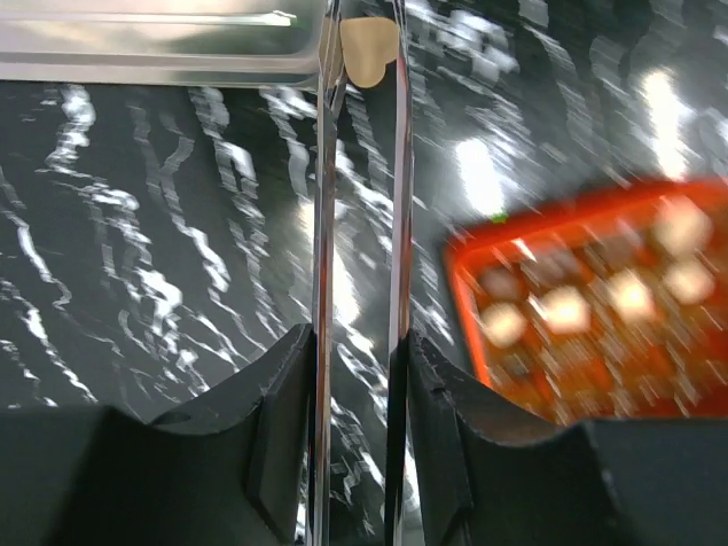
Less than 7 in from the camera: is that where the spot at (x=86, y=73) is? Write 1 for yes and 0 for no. 0
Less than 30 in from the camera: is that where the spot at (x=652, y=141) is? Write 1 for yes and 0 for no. 1
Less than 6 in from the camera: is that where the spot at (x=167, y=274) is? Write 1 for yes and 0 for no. 0
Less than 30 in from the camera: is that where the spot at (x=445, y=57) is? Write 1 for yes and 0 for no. 1
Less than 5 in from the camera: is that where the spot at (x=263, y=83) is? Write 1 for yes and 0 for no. 0
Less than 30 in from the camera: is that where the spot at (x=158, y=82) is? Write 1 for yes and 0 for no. 1
